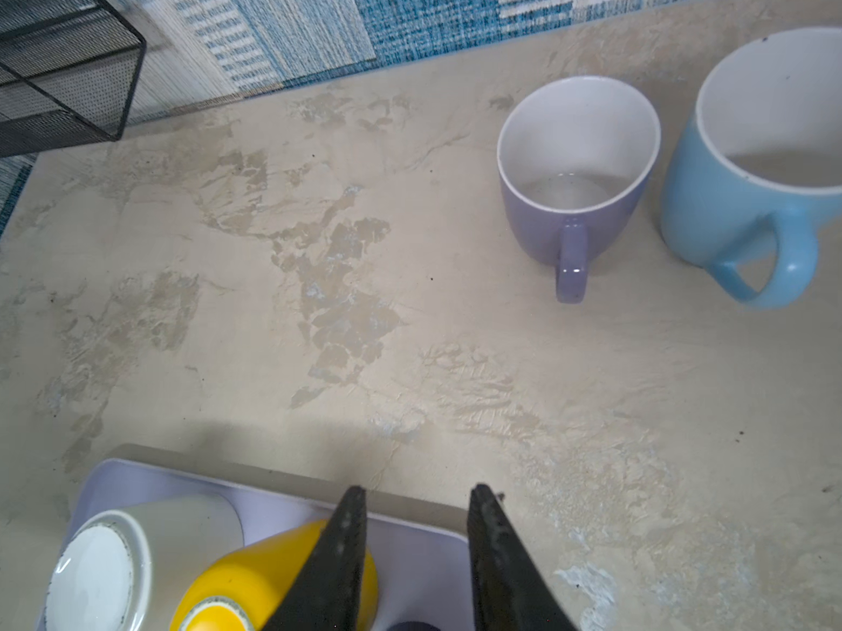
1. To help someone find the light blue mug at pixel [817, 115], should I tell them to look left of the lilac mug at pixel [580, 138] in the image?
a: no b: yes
a
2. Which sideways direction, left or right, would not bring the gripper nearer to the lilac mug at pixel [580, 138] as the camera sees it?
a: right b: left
b
